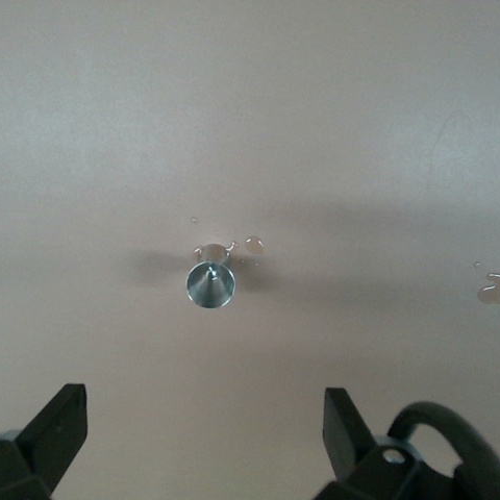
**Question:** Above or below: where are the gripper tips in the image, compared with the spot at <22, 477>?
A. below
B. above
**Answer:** B

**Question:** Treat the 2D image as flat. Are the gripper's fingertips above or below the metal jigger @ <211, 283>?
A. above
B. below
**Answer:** B

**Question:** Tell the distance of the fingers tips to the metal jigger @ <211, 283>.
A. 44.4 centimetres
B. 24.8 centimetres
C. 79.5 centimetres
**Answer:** B

